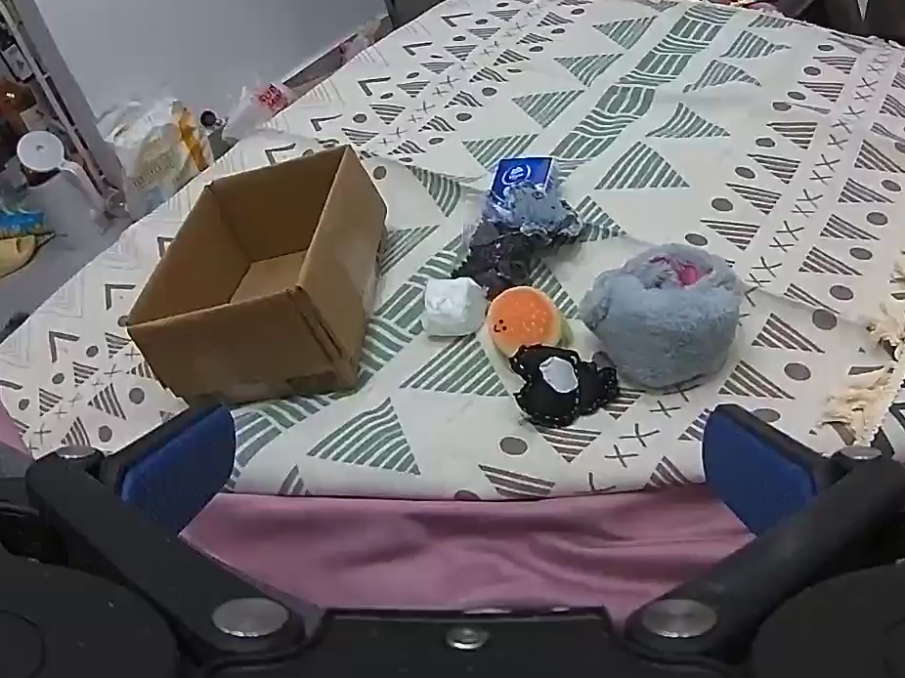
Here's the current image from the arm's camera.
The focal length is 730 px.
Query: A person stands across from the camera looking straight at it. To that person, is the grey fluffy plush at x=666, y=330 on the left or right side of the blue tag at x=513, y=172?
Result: left
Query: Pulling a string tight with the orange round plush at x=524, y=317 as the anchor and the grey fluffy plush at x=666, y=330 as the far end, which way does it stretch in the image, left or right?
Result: right
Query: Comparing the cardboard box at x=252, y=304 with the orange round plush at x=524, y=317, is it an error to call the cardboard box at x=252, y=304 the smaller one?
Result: yes
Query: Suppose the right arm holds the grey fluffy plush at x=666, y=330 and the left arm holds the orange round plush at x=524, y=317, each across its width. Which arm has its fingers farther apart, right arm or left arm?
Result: right arm
